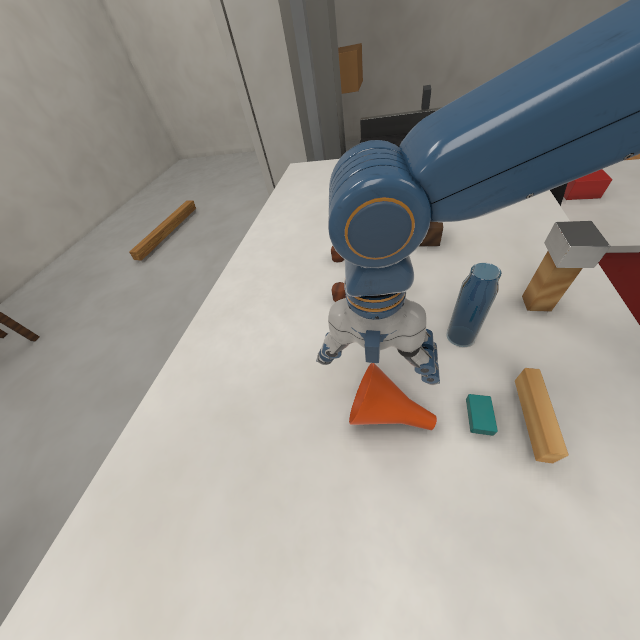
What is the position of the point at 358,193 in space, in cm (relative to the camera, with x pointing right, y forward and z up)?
(2.3, 16.5, 7.7)

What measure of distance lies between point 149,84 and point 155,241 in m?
2.95

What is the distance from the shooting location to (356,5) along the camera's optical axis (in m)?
3.00

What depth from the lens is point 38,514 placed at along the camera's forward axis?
1.35 meters

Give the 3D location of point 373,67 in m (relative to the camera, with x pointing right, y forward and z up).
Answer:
(0.658, 3.353, 3.107)

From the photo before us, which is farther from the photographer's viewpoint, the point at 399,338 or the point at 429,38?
the point at 429,38

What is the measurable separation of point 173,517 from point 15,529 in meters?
1.67

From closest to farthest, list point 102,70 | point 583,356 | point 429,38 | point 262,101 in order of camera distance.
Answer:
1. point 583,356
2. point 262,101
3. point 429,38
4. point 102,70

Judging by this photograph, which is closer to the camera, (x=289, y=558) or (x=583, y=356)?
(x=289, y=558)

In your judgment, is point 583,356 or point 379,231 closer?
point 379,231

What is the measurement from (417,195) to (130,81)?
18.330 ft

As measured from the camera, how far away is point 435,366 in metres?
0.33

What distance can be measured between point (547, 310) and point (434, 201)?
22.48 inches

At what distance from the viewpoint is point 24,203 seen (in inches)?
109.73

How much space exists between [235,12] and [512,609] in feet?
10.00

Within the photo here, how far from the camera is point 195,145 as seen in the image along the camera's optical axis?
14.786 feet

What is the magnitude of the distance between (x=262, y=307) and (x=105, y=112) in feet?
15.22

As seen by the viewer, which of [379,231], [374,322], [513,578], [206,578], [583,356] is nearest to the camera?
[379,231]

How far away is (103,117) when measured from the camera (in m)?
3.49

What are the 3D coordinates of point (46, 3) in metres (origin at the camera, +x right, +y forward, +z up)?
(-2.886, 2.875, 3.340)

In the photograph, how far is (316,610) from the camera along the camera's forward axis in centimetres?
34.8

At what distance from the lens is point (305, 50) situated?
44.45 inches

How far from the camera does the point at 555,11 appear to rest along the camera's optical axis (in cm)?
276.5
